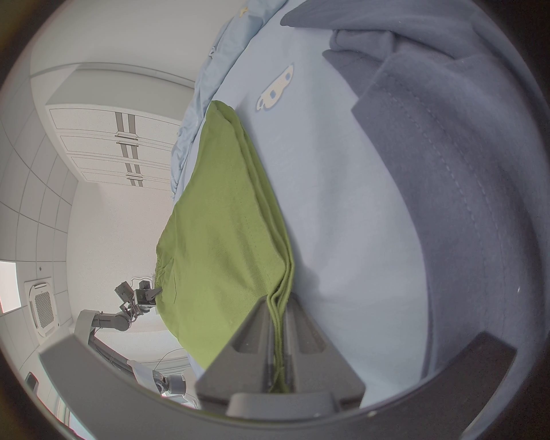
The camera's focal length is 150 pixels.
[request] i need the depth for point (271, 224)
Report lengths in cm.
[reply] approx. 8.6 centimetres
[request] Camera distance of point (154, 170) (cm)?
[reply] approx. 150.2 centimetres
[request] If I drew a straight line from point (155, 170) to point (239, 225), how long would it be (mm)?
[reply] approx. 2127 millimetres
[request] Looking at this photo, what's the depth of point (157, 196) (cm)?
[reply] approx. 211.1 centimetres
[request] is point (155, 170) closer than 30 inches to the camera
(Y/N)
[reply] N
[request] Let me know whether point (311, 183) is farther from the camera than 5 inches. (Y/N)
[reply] N
